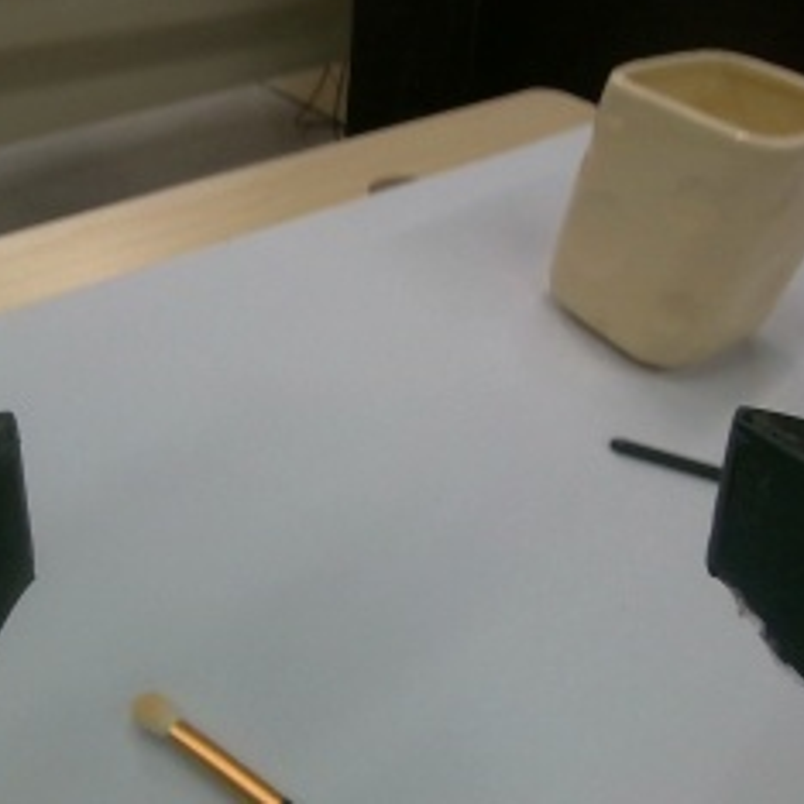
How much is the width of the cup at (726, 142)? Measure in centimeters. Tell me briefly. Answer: Approximately 10 centimetres.
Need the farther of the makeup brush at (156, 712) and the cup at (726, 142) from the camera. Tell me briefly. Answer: It's the cup.
